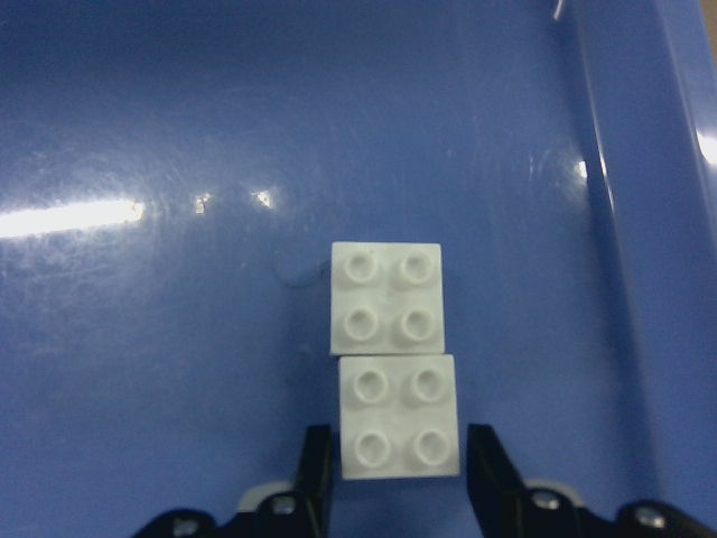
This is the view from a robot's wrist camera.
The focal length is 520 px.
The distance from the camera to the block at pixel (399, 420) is fourteen centimetres.
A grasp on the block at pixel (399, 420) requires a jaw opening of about three centimetres.
